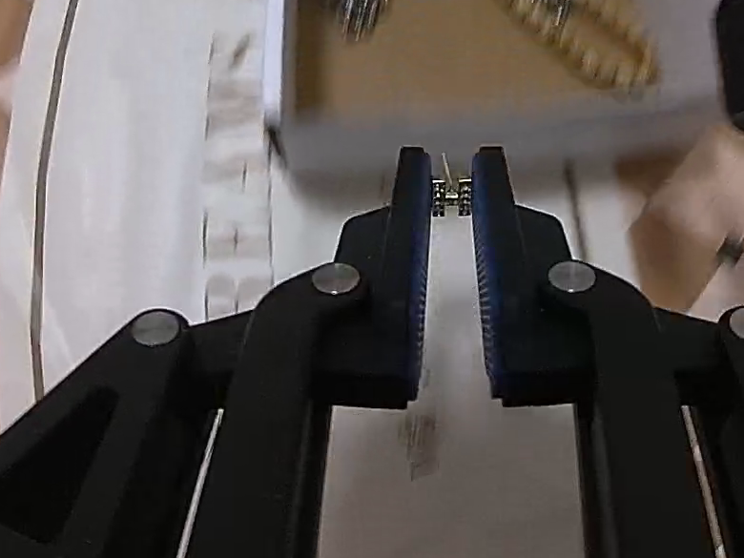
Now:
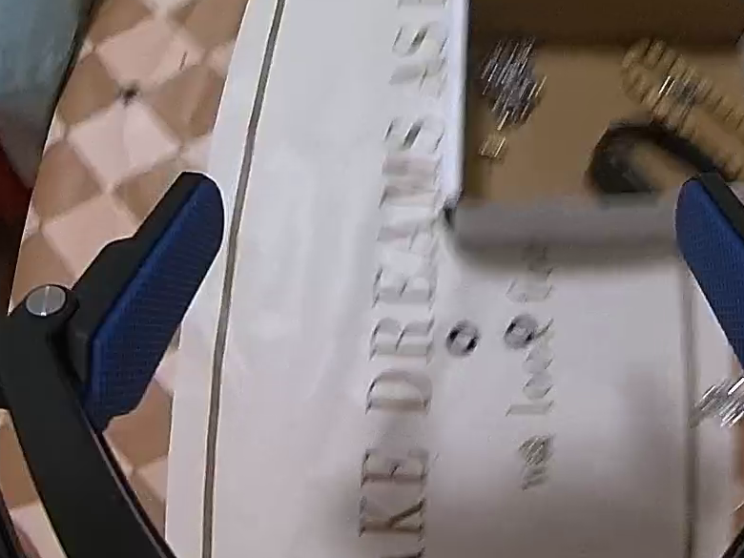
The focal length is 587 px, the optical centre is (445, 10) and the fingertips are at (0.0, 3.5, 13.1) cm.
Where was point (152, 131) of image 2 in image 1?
out of view
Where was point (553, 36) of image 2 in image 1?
out of view
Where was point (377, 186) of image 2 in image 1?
[200, 115]
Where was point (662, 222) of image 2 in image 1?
[543, 141]
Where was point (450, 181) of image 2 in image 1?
[270, 92]
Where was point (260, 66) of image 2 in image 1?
out of view
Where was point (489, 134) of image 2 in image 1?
[330, 45]
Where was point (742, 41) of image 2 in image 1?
out of view
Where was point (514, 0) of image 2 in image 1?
out of view
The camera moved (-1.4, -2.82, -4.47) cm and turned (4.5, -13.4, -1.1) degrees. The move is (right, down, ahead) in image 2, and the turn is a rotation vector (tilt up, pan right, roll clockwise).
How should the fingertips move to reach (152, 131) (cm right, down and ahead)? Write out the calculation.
In image 1: out of view, so can't triangulate
Estimated depth: about 29.9 cm
Right of the camera: about -16.7 cm
Down from the camera: about 6.8 cm
From the fingertips = (right, down, depth) - fingertips = (-16.7, 6.8, 29.9) - (0.0, 3.5, 13.1) = (-16.7, 3.3, 16.8) cm
Between the fingers? no
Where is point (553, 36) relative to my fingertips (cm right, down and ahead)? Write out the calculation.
In image 1: out of view, so can't triangulate
Estimated depth: about 32.5 cm
Right of the camera = (x - centre x) * depth / focal length = (553 - 445) * 32.5 / 587 = 6.0 cm
Down from the camera = (y - centre y) * depth / focal length = (36 - 10) * 32.5 / 587 = 1.4 cm
From the fingertips = (right, down, depth) - fingertips = (6.0, 1.4, 32.5) - (0.0, 3.5, 13.1) = (6.0, -2.1, 19.4) cm
Between the fingers? no
